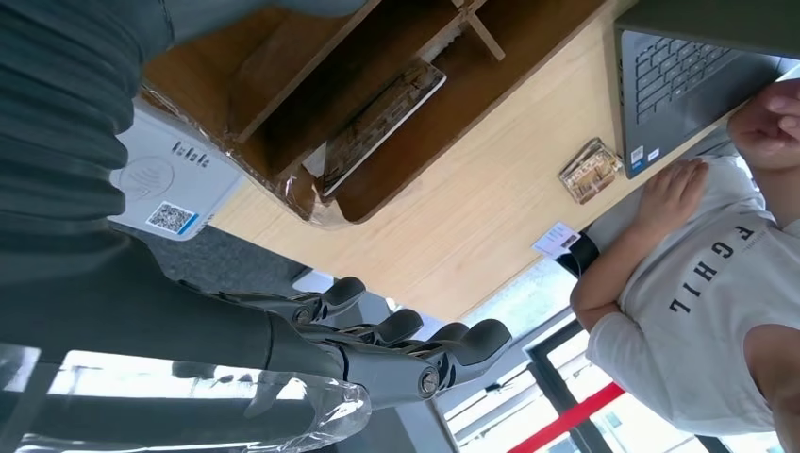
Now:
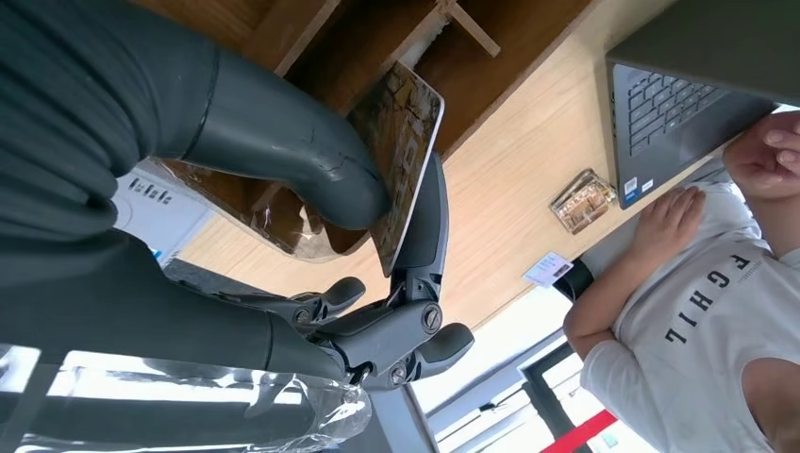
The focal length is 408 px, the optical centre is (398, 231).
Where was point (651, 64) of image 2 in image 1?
[658, 29]
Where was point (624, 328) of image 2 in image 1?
[629, 301]
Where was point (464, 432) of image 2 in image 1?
[471, 412]
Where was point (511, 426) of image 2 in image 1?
[518, 406]
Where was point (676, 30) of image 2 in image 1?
out of view
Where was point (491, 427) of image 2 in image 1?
[498, 407]
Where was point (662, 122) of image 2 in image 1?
[668, 90]
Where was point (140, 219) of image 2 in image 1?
[180, 183]
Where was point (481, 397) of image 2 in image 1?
[487, 378]
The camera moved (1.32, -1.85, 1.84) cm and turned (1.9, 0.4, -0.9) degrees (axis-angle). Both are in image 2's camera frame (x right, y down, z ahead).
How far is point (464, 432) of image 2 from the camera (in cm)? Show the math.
Same point in image 1: (471, 412)
Lens distortion: small
Corrected for the turn = (471, 412) rotated by (-1.9, -0.4, 0.9) degrees = (466, 429)
Disparity in y = 429 - 432 = -3 px, too small to triangulate
Depth by eye ≈ 333.4 cm
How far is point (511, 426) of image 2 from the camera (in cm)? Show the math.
Same point in image 1: (518, 406)
Lens distortion: small
Corrected for the turn = (518, 406) rotated by (-1.9, -0.4, 0.9) degrees = (514, 424)
Disparity in x = 514 - 511 = 3 px, too small to triangulate
Depth by eye ≈ 325.0 cm
